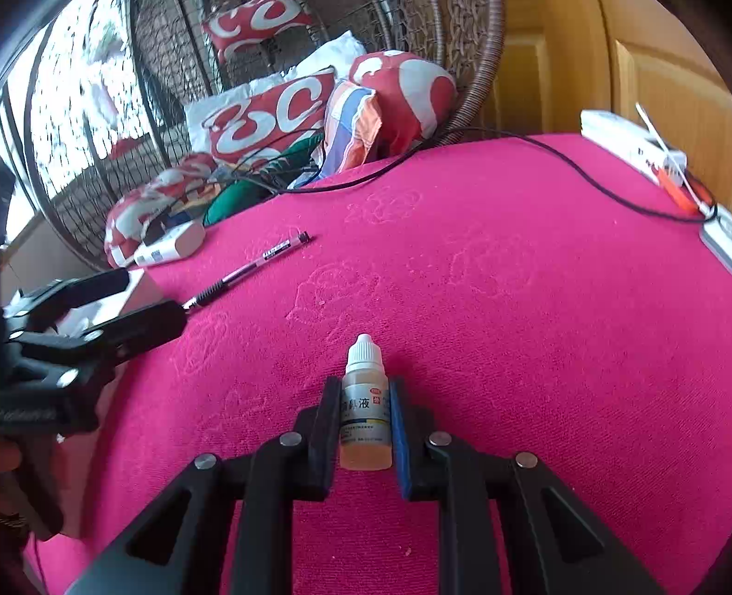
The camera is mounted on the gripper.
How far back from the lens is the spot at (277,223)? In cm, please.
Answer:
about 28.2 cm
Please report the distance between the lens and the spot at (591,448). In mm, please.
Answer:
about 80 mm
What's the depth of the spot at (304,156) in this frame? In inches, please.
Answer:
about 20.5 in
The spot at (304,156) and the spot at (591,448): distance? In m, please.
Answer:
about 0.604 m
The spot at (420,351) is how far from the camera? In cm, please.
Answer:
about 14.1 cm
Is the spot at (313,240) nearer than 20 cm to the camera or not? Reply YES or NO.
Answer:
NO
